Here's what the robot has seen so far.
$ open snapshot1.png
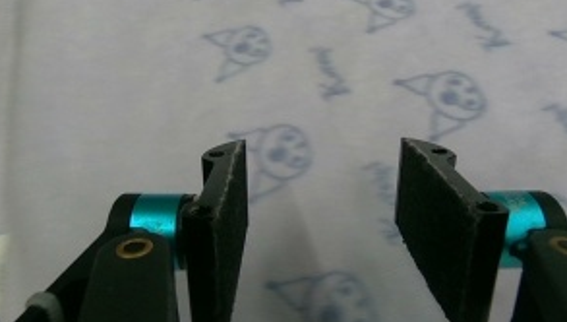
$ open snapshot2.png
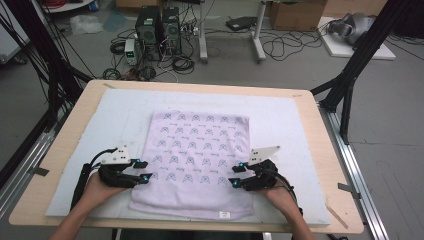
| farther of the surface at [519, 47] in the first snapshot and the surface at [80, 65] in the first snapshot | surface at [80, 65] in the first snapshot |
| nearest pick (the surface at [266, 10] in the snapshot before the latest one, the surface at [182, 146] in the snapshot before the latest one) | surface at [182, 146] in the snapshot before the latest one |
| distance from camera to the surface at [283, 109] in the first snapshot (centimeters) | 15 |
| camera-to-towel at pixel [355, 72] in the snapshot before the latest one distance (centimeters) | 16 |
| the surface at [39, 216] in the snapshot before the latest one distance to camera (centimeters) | 14 |
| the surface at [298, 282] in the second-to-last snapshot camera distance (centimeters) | 12 |
